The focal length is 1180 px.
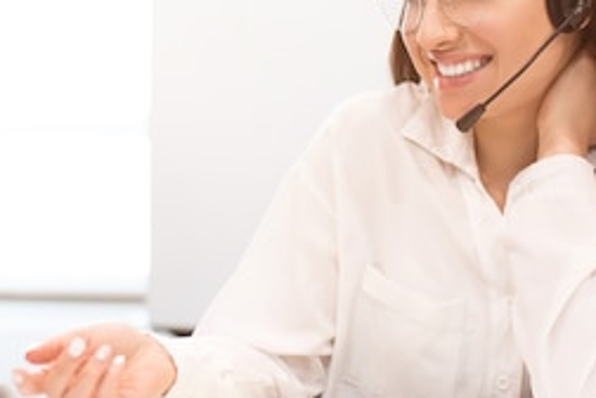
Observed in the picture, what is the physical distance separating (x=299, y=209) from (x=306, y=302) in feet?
0.38

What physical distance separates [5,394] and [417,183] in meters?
1.78

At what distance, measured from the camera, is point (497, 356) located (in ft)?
4.54

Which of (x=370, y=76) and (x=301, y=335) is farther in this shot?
(x=370, y=76)

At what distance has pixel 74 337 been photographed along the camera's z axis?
1.08 m

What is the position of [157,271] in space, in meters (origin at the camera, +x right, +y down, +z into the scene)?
(-0.32, 0.16, 2.70)

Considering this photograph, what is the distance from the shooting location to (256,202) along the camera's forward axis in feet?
8.74

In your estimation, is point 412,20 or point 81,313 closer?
point 412,20

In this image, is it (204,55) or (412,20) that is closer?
(412,20)

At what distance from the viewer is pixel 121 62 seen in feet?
13.0

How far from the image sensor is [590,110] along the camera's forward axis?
1377 millimetres

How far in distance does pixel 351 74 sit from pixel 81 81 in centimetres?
159

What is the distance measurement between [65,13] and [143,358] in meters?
3.01

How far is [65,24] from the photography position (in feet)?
12.9

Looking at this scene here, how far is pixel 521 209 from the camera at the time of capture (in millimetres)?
1279

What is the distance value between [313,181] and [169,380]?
429 mm

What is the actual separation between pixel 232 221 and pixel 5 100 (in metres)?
1.63

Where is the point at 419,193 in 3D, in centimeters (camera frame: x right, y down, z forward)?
(15, -1, 145)

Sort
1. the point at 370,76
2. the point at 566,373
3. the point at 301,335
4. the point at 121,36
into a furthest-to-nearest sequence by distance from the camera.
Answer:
the point at 121,36, the point at 370,76, the point at 301,335, the point at 566,373

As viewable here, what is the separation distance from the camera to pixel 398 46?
4.95 feet

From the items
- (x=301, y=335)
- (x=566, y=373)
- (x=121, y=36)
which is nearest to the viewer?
(x=566, y=373)

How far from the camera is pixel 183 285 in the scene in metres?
2.70

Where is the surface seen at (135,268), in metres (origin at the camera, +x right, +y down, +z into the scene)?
(-0.55, 0.24, 4.03)
